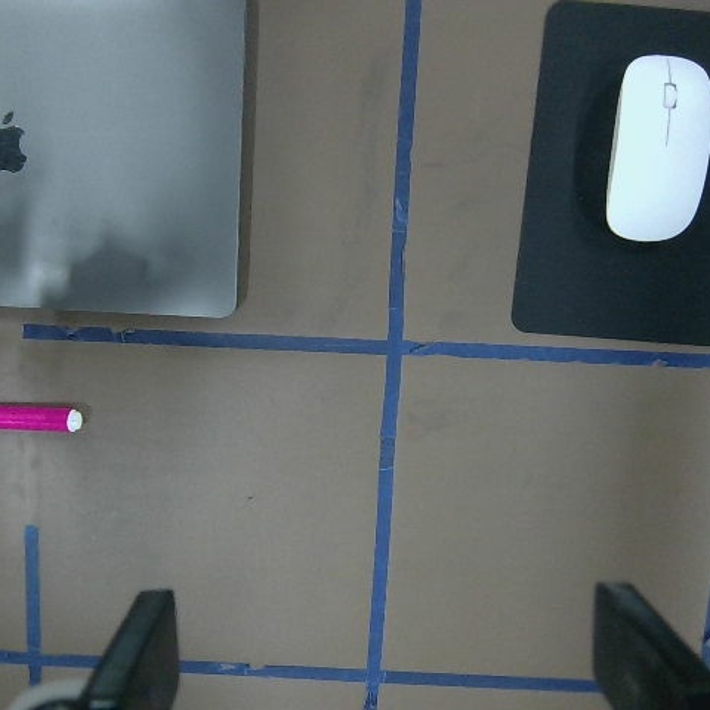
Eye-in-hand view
Does the mouse at (660, 154) lie on the left-hand or right-hand side of the gripper? Answer in a sentence.
Answer:
Pretty sure it's right.
Given the gripper's current pointing direction, how far ahead of the fingertips is the mouse at (660, 154)? Tell me briefly.
Answer:
The mouse at (660, 154): 278 mm.
